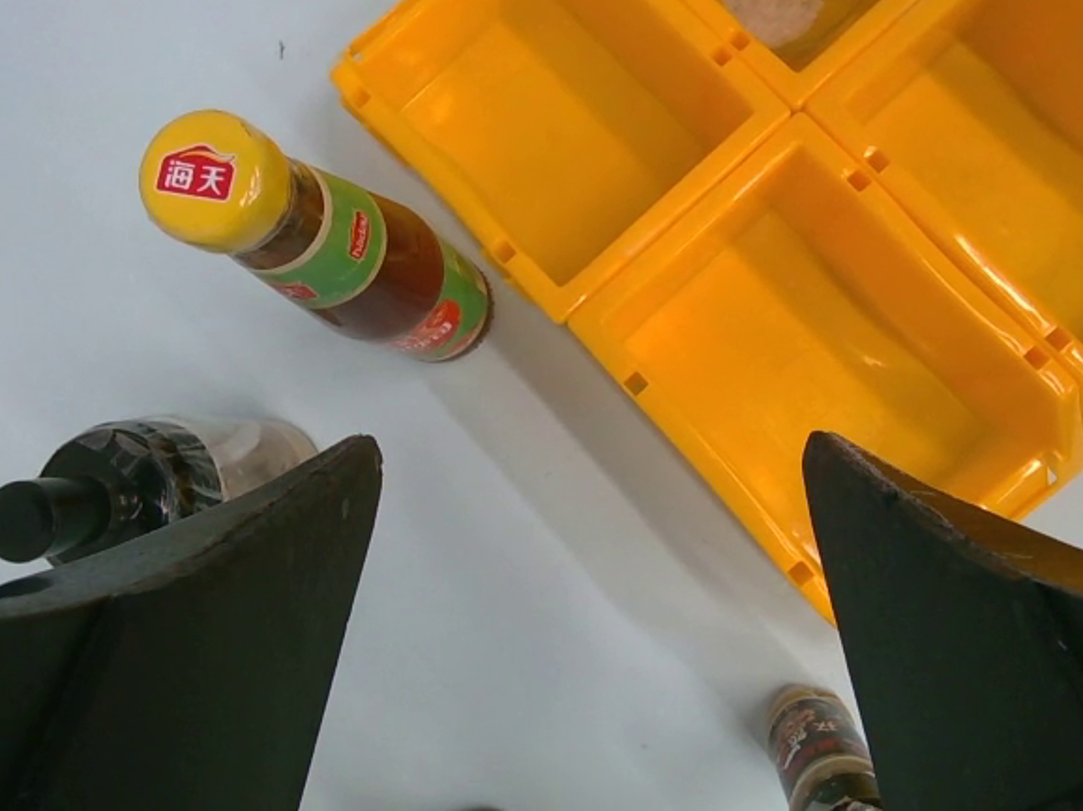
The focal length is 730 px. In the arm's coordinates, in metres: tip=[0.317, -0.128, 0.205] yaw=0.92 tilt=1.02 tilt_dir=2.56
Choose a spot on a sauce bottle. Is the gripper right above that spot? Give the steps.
Sauce bottle: at (321, 238)
Spot straight below the gripper: (641, 461)
Offset right in the image ≈ -0.079 m
Offset up in the image ≈ 0.061 m
Image right, in the arm's axes = (cos(yaw), sin(yaw)) = (cos(0.92), sin(0.92)) = (0.606, 0.796)
Image up, in the arm's axes = (-sin(yaw), cos(yaw)) = (-0.796, 0.606)
Move = offset right · image right + offset up · image up = -0.079 · (0.606, 0.796) + 0.061 · (-0.796, 0.606) = (-0.096, -0.026) m
Goal = tip + move = (0.317, -0.128) + (-0.096, -0.026) = (0.221, -0.154) m
Length of the move = √((-0.096)² + (-0.026)²) = 0.099 m
Lined up (within 0.02 m)? 0.099 ≥ 0.02, so no
